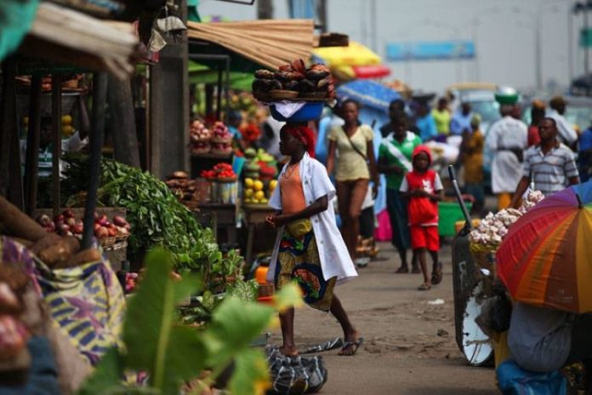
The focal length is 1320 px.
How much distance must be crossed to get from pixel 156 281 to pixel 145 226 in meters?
4.76

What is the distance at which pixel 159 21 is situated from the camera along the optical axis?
36.0ft

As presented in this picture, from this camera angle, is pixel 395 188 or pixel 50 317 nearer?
pixel 50 317

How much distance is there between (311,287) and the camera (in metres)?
9.52

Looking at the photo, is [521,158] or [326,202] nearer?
[326,202]

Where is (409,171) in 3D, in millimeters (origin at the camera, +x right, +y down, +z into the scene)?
(1337, -306, 15586)

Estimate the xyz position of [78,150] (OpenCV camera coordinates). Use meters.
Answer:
(-2.10, -0.46, 12.80)

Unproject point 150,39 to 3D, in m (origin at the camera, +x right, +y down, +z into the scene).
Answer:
(-1.05, -1.14, 9.56)

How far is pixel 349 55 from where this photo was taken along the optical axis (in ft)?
80.4

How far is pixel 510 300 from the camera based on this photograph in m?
7.80

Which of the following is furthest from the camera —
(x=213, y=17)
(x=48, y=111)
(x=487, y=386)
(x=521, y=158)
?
(x=213, y=17)

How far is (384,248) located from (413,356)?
9.78 m

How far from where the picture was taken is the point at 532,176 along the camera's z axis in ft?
44.8

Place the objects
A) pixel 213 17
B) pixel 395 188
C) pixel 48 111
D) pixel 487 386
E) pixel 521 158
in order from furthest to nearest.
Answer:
1. pixel 213 17
2. pixel 521 158
3. pixel 395 188
4. pixel 48 111
5. pixel 487 386

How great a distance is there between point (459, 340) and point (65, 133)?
6843 millimetres

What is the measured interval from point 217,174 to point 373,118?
8.68 meters

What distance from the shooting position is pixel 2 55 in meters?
4.56

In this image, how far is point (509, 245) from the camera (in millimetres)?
7418

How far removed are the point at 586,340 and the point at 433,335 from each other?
11.9ft

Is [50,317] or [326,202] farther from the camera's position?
[326,202]

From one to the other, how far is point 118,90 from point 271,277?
3.21 metres

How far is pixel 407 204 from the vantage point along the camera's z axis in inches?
578

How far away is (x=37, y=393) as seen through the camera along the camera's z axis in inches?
191
